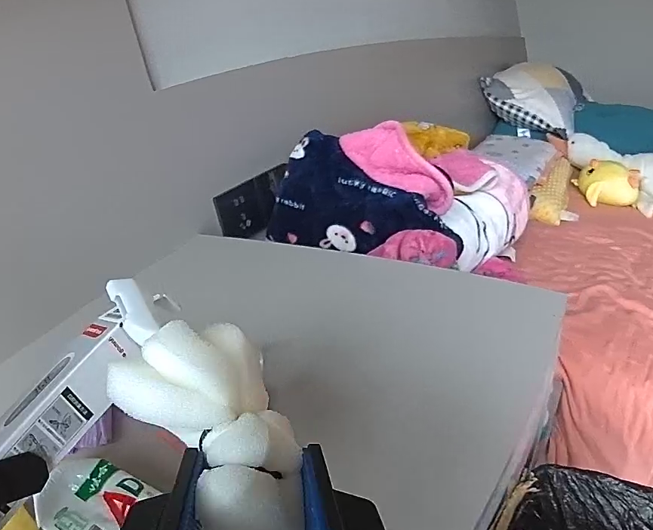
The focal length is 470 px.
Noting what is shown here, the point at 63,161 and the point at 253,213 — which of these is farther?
the point at 253,213

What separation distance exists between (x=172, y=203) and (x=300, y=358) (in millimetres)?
360

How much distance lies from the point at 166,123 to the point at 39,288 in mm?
278

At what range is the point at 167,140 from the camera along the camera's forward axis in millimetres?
597

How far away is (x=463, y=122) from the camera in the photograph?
1.54m

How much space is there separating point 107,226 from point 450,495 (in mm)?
497

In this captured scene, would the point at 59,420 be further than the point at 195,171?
No

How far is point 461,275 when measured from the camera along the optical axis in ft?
1.43

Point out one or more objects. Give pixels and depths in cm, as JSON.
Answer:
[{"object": "white plastic handle", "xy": [133, 308], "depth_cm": 15.4}, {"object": "white foam sponge brush", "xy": [204, 404], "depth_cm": 11.3}]

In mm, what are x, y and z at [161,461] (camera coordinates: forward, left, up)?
(277, 109, -131)

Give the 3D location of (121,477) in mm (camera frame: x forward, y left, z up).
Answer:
(227, 117, -120)

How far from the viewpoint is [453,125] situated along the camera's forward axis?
1.45m

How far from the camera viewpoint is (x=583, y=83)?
2324 mm

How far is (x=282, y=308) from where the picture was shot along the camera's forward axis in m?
0.43

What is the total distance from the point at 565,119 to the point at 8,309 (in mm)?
1853

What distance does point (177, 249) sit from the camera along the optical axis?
622 mm

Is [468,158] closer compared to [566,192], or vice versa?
[468,158]

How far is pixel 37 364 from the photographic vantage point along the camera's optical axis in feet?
1.36
